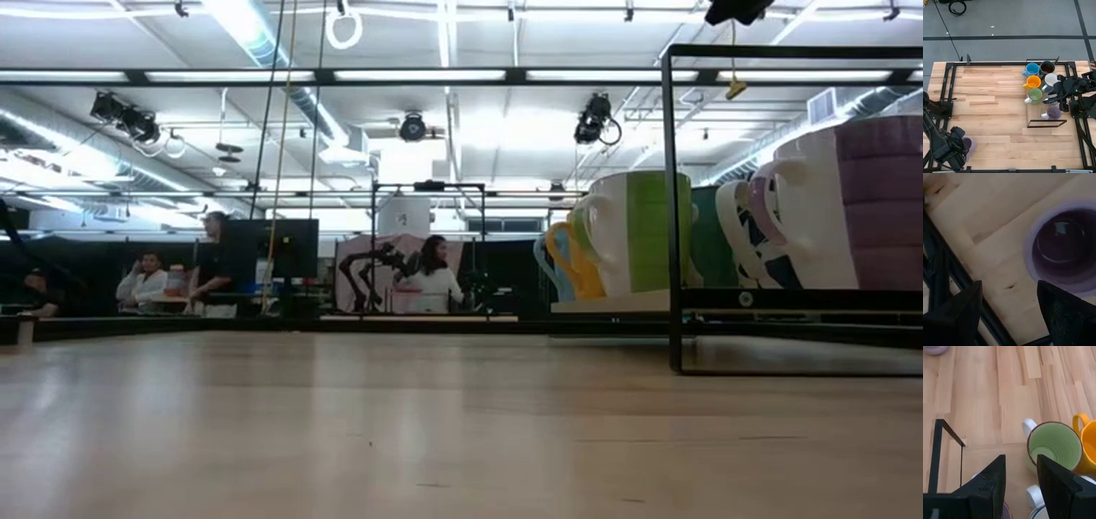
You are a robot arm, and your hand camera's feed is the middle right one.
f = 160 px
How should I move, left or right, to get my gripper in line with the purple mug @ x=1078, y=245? Hmm, right.
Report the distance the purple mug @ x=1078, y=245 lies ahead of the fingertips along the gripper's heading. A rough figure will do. The purple mug @ x=1078, y=245: 12 cm.
